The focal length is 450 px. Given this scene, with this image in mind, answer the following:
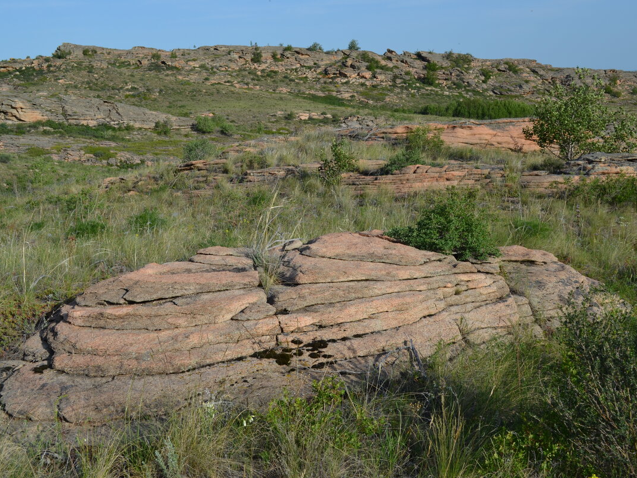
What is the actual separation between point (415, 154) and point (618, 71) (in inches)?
2837

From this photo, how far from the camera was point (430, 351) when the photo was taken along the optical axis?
3943mm

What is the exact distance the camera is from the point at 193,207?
32.3 feet

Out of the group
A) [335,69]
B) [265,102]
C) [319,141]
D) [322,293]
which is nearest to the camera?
[322,293]

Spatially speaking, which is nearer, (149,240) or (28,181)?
(149,240)

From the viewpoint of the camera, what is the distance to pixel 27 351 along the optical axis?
3.66 meters

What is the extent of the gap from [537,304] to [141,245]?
185 inches

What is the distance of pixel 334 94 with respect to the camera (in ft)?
187

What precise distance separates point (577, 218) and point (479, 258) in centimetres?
416

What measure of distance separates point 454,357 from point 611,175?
8.67 metres

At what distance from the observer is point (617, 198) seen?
9.16m

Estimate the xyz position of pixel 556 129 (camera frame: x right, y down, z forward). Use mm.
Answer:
(6358, -2935, 12267)

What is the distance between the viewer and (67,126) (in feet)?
113

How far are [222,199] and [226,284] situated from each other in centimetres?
620

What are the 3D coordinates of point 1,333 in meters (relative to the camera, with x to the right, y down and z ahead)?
(-2.81, 0.83, 3.95)

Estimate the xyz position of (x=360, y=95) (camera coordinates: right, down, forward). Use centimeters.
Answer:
(519, -1756, 5574)

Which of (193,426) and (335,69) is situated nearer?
(193,426)

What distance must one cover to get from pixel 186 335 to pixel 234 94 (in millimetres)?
53118

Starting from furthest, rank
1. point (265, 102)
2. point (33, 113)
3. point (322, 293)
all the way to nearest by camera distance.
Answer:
point (265, 102) > point (33, 113) > point (322, 293)

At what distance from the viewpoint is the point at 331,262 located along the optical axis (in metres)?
4.64

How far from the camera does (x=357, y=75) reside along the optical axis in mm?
64565

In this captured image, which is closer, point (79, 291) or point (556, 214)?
point (79, 291)

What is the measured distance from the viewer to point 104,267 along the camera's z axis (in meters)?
5.20
